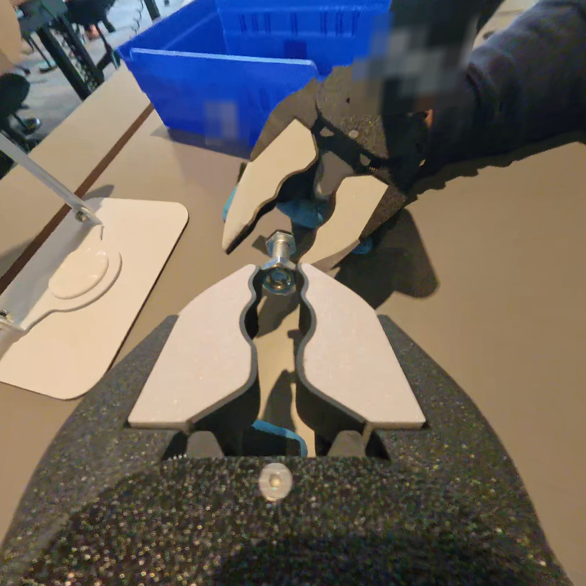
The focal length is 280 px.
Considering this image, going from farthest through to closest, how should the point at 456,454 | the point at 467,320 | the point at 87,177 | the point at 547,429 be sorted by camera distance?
the point at 87,177
the point at 467,320
the point at 547,429
the point at 456,454

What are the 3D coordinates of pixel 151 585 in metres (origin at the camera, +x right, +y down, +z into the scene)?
(-0.019, 0.040, 0.037)

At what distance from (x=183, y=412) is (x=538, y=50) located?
0.38m

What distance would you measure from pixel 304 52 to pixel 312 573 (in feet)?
1.83

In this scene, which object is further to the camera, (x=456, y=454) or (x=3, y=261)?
(x=3, y=261)

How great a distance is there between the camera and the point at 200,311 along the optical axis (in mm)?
94

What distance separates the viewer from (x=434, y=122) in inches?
10.29

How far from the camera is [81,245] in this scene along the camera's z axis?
0.30m

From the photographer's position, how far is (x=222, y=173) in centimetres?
35.0

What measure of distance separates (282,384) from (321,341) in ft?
0.46

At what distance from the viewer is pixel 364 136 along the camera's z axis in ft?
0.58

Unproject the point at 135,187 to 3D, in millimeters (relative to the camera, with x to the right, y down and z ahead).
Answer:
(-208, -139, 358)

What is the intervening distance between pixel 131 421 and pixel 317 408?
4.3 cm

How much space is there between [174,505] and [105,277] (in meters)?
0.29

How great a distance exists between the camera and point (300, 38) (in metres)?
0.41

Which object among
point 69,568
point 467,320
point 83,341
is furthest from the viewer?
point 83,341

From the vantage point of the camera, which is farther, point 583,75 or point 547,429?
point 583,75

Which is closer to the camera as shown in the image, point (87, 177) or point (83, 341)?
point (83, 341)

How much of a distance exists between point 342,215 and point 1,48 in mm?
323

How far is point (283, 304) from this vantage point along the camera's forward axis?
0.25m

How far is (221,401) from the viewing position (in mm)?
66

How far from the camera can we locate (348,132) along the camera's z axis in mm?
175

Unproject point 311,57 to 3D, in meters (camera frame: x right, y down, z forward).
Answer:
(0.026, -0.358, 0.427)
